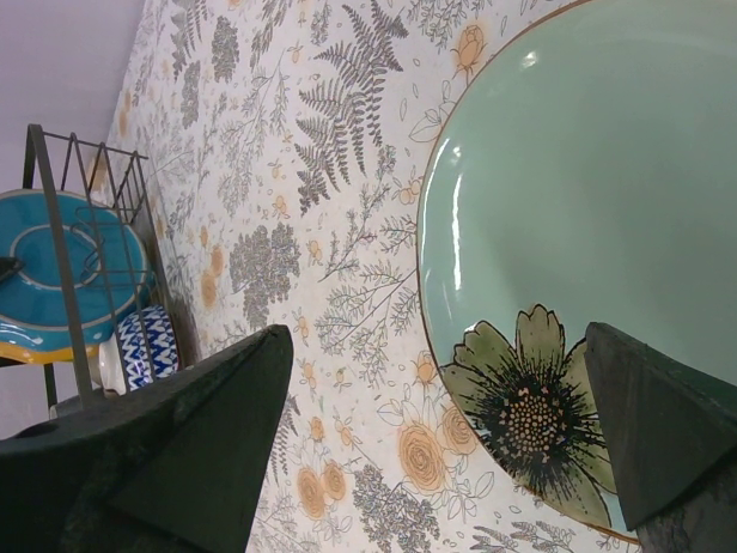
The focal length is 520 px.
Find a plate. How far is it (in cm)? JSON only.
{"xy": [680, 190], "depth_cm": 18.9}
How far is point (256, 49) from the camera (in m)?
0.42
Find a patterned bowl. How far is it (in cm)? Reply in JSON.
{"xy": [134, 360], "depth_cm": 51.6}
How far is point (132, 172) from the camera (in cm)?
68.2
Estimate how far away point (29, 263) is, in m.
0.54
